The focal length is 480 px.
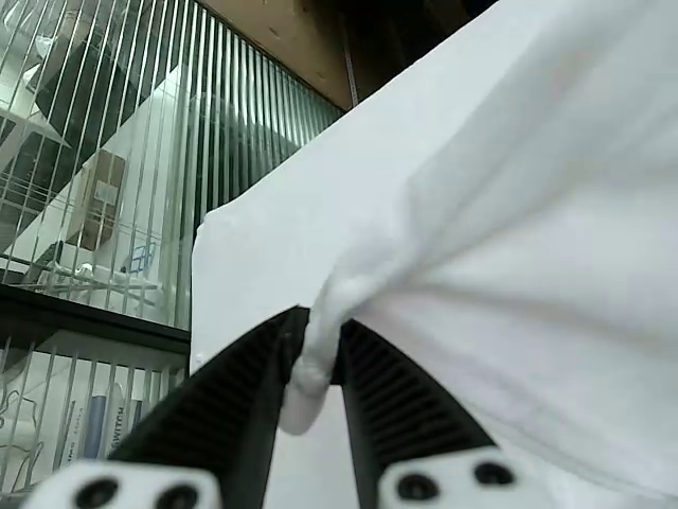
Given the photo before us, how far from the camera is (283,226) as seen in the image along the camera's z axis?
59.4 cm

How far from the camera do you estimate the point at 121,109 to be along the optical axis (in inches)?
35.63

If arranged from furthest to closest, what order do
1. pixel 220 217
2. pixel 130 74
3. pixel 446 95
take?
pixel 130 74, pixel 220 217, pixel 446 95

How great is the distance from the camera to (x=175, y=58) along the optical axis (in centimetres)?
109.6

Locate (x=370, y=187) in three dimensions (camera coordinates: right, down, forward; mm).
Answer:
(34, -72, 515)

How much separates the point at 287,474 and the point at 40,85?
2.456ft

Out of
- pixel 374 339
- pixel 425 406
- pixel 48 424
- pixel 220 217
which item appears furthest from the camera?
pixel 220 217

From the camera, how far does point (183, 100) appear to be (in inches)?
41.59

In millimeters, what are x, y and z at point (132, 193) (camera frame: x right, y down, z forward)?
(-359, -105, 839)

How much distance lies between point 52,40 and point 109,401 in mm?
651

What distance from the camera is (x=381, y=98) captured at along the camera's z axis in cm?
55.5

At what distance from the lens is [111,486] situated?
0.232ft

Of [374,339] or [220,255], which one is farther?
[220,255]

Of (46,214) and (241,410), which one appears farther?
(46,214)

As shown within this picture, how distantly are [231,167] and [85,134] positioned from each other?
1.028 feet

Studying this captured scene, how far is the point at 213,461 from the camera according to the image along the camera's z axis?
3.19 inches

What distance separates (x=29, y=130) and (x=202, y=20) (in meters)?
0.671

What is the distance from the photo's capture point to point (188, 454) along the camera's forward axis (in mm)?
81

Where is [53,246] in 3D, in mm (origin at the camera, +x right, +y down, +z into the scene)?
(-410, -10, 691)

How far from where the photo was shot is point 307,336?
0.125 metres

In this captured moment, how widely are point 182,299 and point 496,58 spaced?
22.72 inches

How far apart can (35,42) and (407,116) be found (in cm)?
70.8

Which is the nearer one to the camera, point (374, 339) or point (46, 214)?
point (374, 339)
